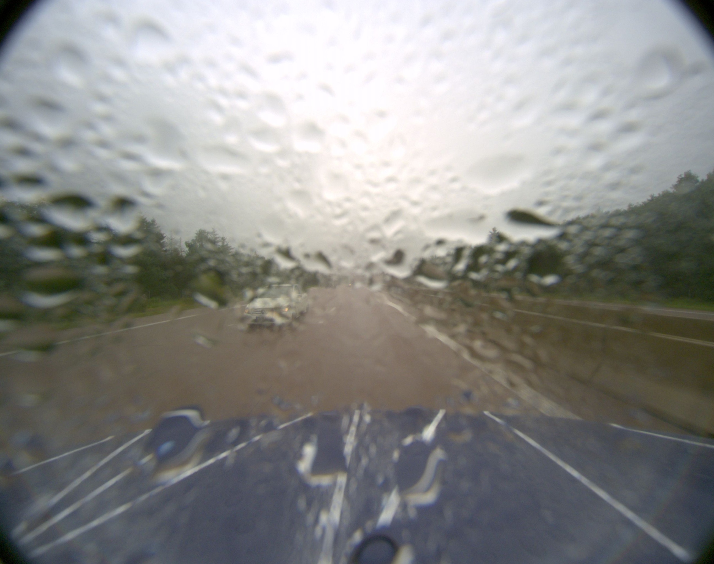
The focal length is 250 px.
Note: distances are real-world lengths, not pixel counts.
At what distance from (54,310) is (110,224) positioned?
19265 mm

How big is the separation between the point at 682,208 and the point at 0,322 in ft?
224

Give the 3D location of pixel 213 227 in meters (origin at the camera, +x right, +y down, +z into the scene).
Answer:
(-26.59, -10.41, 46.01)

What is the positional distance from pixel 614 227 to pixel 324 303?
57066 millimetres

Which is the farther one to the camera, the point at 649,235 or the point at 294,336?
the point at 649,235

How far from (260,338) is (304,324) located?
8.17 feet

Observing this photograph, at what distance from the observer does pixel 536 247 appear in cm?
6180

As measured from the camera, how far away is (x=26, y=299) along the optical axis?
1509 cm

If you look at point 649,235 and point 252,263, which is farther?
point 252,263

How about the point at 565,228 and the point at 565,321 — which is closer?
the point at 565,321

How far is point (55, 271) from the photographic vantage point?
63.0ft

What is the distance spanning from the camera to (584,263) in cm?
4677

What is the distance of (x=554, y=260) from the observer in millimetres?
41543

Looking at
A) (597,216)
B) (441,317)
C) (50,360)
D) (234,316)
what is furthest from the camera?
(597,216)

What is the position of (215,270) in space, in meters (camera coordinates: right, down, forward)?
(-23.39, -2.42, 41.09)

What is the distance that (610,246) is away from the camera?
142ft

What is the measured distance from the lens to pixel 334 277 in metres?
65.0

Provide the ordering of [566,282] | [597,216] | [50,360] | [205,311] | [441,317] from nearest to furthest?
[50,360] < [441,317] < [205,311] < [566,282] < [597,216]

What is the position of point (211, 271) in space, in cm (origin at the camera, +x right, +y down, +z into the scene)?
(-2422, -218, 4124)

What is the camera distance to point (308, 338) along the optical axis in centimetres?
754

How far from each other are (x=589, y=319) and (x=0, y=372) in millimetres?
13254

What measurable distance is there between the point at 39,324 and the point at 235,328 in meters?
15.5

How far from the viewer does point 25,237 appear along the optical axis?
17.2 metres
